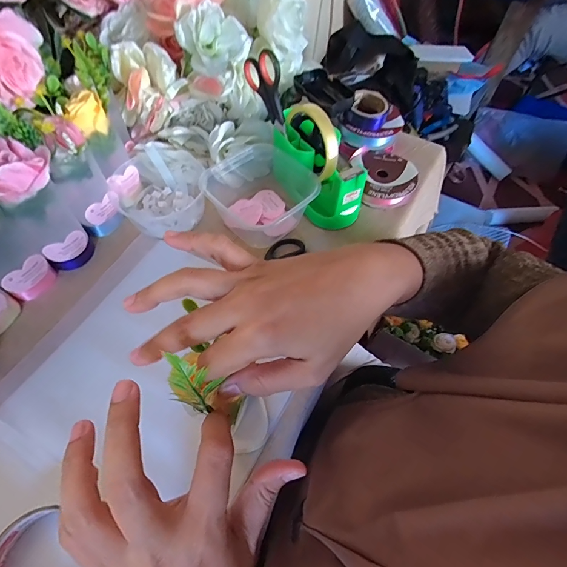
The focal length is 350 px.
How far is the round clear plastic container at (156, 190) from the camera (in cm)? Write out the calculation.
Edges: (108, 196), (204, 196)
True span: about 12.1 cm
Apparent span = 204 - 108 = 96 px
Distance = focal length * true span / apparent span = 350 * 12.1 / 96 = 44.1 cm
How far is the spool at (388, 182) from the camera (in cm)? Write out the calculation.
Edges: (350, 164), (414, 164)
True span: about 8.8 cm
Apparent span = 414 - 350 = 64 px
Distance = focal length * true span / apparent span = 350 * 8.8 / 64 = 48.1 cm
